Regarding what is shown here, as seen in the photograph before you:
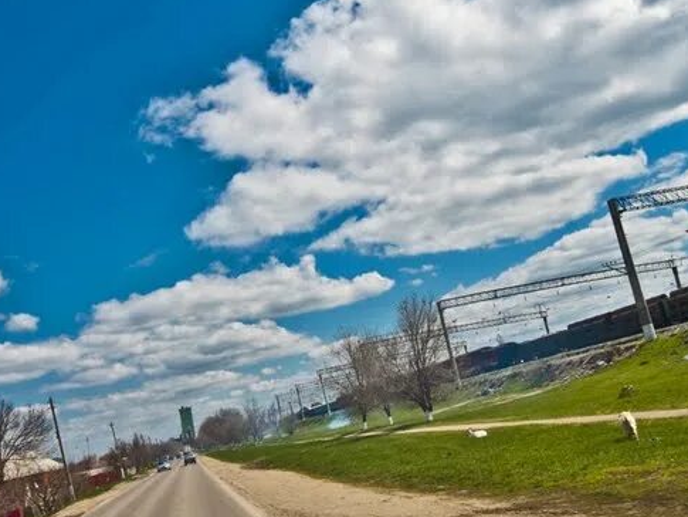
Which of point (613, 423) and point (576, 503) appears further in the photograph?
point (613, 423)

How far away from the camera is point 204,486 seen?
46.6m

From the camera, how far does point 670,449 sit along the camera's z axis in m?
18.0

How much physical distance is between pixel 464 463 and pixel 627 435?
5728 millimetres

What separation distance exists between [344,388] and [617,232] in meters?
34.3

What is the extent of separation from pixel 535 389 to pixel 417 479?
121ft

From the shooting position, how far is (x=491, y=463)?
2350 centimetres

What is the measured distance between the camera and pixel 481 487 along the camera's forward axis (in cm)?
1991

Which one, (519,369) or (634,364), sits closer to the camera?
(634,364)

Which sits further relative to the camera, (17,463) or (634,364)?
(17,463)

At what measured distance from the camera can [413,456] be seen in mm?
32455

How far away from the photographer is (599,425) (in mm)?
26752

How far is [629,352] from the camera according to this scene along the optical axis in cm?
5183

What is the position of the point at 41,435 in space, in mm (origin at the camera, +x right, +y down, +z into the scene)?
(-28311, 16631, 70642)

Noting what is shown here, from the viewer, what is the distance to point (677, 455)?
1694 cm

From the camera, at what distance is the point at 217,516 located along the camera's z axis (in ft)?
84.4

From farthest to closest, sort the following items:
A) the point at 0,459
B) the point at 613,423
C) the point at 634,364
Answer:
the point at 0,459 → the point at 634,364 → the point at 613,423

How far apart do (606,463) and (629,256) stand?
39.2 m

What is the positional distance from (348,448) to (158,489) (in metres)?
14.9

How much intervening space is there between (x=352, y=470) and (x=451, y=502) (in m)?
16.5

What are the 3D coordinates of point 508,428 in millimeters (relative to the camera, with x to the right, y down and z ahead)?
(7488, 7743, 34239)

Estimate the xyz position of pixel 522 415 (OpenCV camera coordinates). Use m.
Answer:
(9.66, 8.51, 40.67)

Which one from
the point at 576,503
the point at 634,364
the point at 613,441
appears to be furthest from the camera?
the point at 634,364
